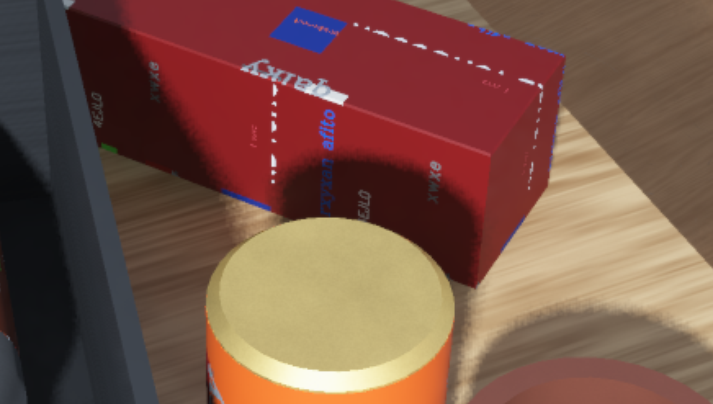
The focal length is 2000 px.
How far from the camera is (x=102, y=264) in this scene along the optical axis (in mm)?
589

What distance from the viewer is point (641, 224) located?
787 millimetres

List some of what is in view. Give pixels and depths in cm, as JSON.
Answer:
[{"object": "box", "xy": [309, 92], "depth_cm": 73.5}]

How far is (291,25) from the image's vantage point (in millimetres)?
765

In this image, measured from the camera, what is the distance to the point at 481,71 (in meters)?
0.748

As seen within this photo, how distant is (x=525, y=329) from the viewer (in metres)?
0.740

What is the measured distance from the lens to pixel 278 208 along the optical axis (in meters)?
0.779

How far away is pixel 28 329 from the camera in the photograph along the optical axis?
725 millimetres

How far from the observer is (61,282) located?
29.30 inches
